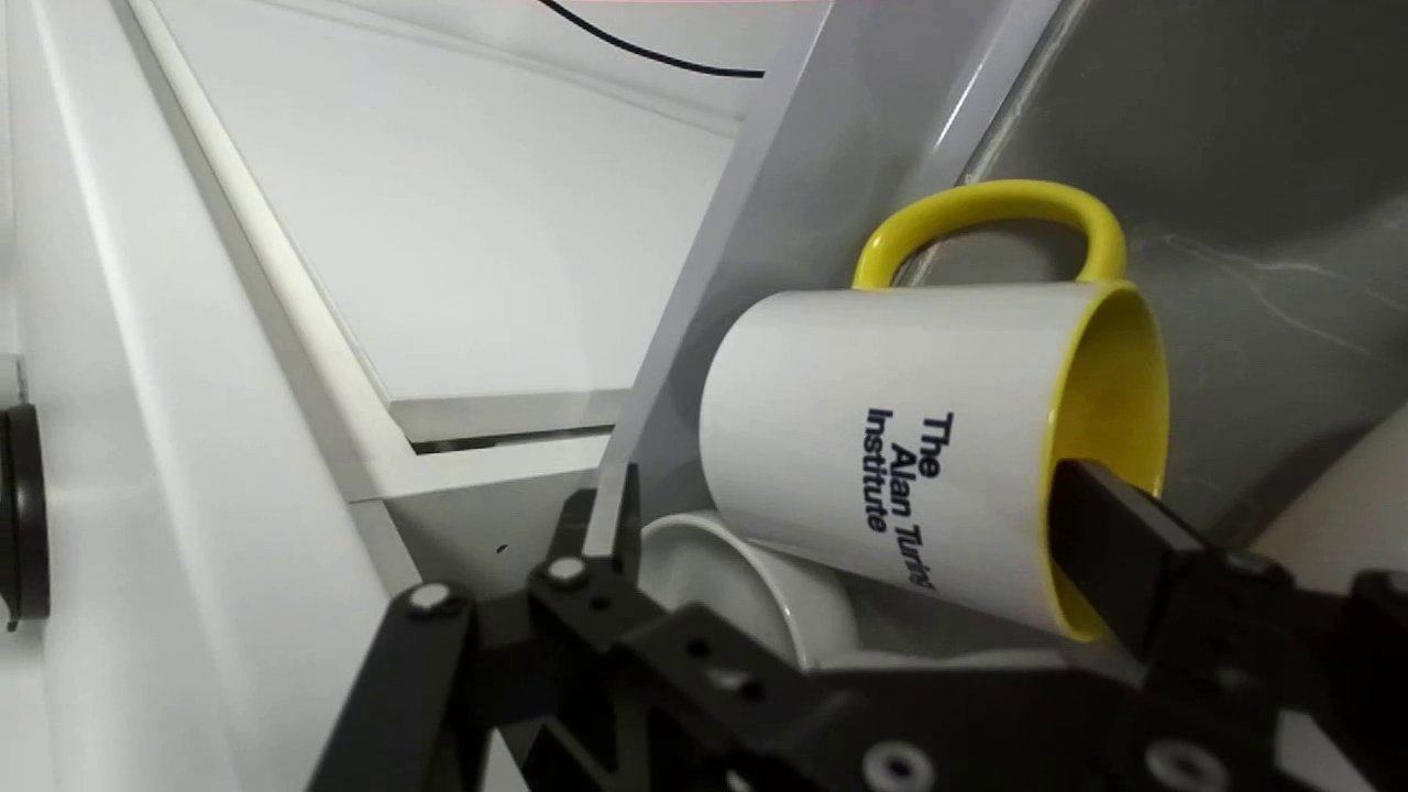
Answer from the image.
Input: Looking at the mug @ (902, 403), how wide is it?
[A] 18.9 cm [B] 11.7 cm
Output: B
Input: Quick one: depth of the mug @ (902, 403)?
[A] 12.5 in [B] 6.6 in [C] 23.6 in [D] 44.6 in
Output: B
